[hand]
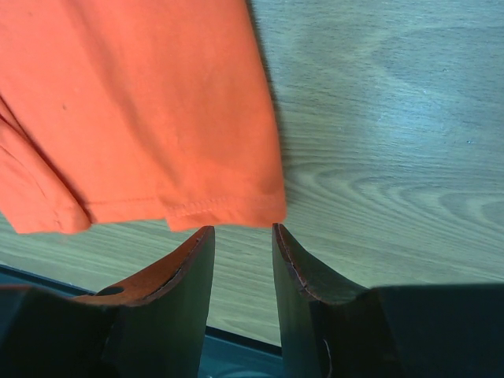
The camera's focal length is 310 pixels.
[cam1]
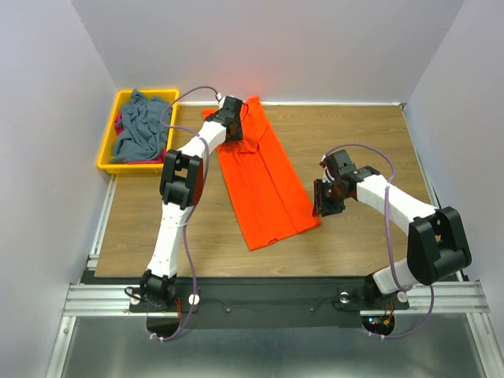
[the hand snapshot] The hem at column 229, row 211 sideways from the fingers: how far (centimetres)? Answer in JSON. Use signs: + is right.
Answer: {"right_cm": -0.9}
